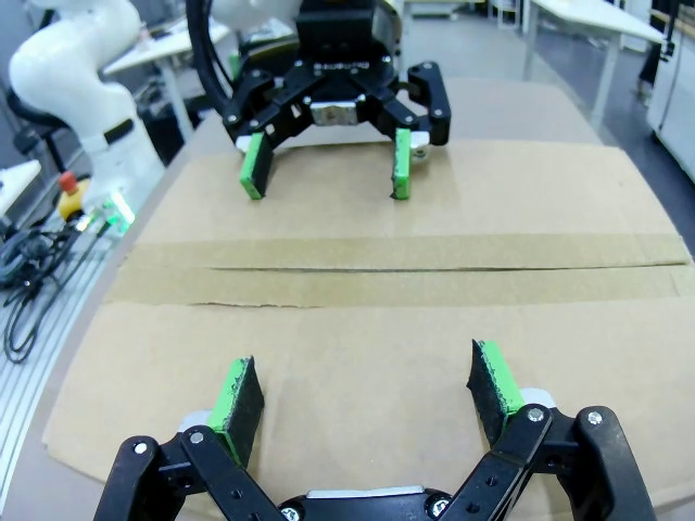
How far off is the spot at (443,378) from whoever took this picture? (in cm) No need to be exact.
The spot at (443,378) is at a depth of 15 cm.
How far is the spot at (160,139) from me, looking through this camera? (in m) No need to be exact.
Measured from the camera, the spot at (160,139) is 1.70 m away.
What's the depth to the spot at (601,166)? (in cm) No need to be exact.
From where the picture was taken, the spot at (601,166) is about 23 cm away.
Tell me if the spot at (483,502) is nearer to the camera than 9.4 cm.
Yes
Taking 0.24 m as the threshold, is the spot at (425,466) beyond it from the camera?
No
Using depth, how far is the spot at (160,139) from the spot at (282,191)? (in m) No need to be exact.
The segment joining the spot at (160,139) and the spot at (282,191) has a length of 1.79 m.
